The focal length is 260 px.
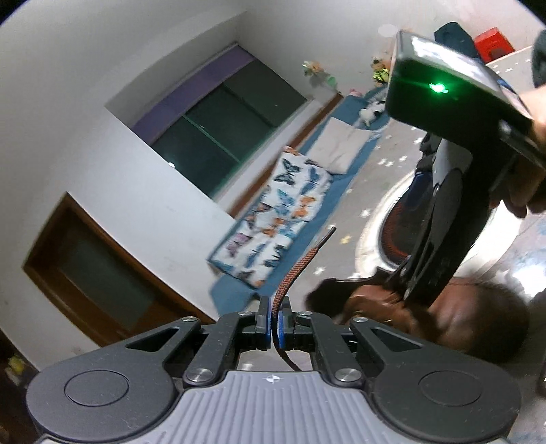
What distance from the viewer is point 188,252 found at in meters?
2.029

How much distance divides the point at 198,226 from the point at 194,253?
0.234m

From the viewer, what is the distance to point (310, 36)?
217.8cm

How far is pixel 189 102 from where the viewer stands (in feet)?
8.781

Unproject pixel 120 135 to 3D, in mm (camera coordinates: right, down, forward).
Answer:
(-1351, -940, 1800)

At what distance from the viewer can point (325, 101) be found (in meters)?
3.040

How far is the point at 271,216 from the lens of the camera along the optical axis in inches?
76.44

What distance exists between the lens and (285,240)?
1794 millimetres

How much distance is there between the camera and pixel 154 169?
1.925 meters

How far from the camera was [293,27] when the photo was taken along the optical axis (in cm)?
216.7

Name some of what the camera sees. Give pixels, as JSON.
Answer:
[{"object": "brown shoelace", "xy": [300, 266]}]

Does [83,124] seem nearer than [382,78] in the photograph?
Yes

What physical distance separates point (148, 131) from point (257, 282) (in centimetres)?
223.4

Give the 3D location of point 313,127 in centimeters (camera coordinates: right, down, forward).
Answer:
(46.1, -132.9, 271.9)

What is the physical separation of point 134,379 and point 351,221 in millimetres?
506

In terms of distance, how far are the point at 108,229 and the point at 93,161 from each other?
0.633m

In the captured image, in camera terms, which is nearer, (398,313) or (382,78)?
(398,313)
